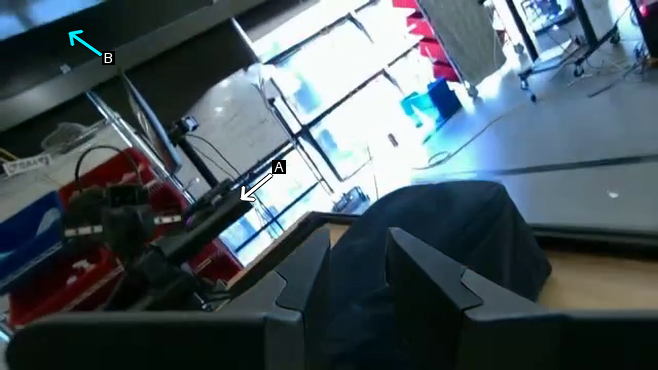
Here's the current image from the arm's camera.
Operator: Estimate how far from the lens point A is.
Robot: 1149 mm
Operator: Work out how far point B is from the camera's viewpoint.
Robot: 2643 mm
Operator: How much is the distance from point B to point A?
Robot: 2645 mm
